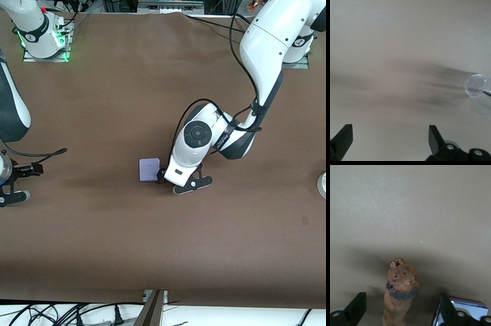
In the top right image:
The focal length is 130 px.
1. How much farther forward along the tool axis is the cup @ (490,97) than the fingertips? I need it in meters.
0.174
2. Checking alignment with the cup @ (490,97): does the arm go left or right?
right
